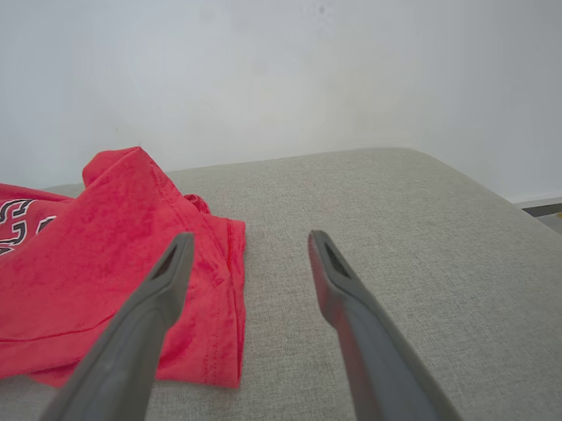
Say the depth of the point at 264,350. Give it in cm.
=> 17.5 centimeters.
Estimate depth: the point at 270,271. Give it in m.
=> 0.229 meters.
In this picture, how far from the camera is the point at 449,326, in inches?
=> 7.4 inches.
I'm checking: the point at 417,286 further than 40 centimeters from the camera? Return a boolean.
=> False
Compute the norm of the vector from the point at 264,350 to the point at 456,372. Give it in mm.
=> 113 millimeters.
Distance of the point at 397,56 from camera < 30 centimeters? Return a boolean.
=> False
